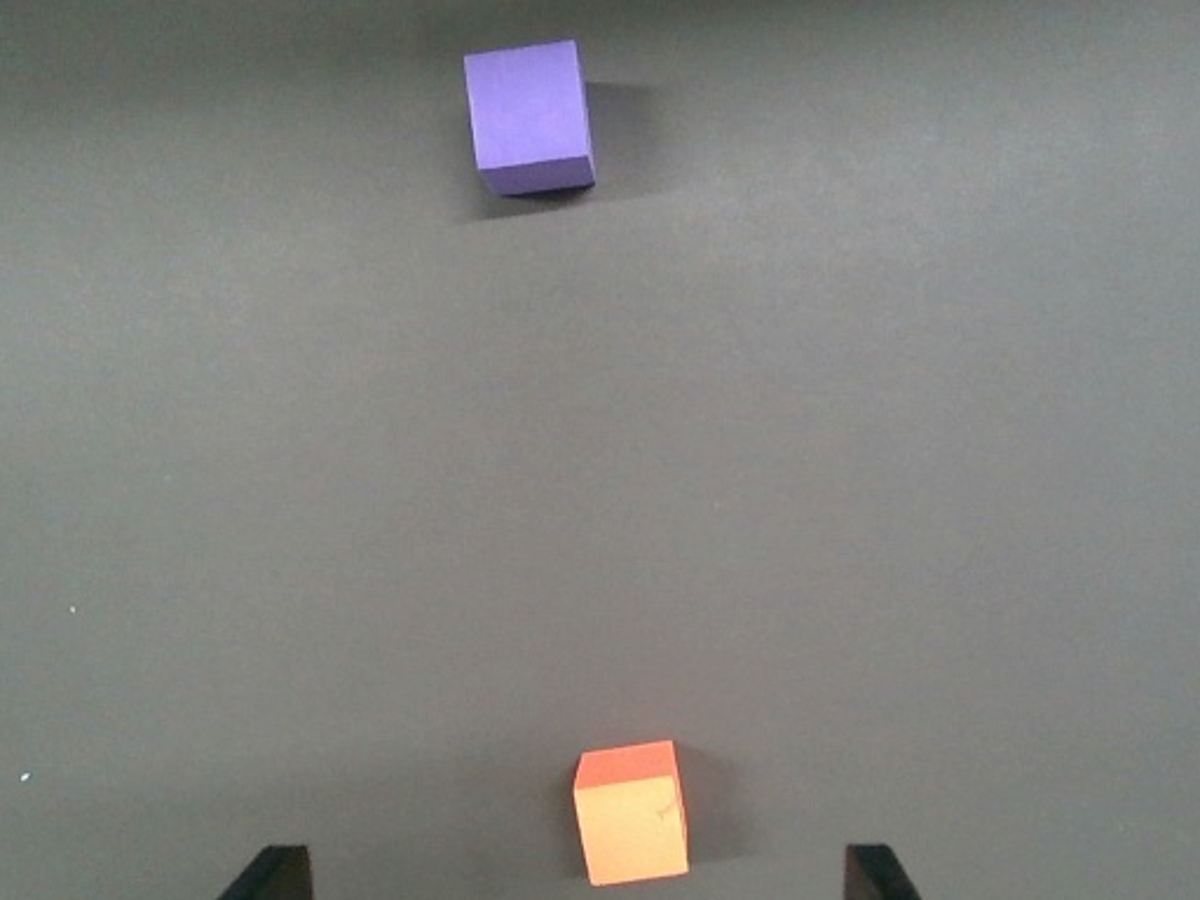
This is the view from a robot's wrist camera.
Based on this photo, what's the distance between the orange block @ (633, 814) and the purple block @ (530, 118) in centimeters?
Answer:
40.1 cm
Say the depth of the orange block @ (633, 814). (Unit: centimeters)
Answer:
54.6 cm
Can the hand, opened 13 cm, get around the orange block @ (633, 814)? Reply YES or NO.
Answer:
YES
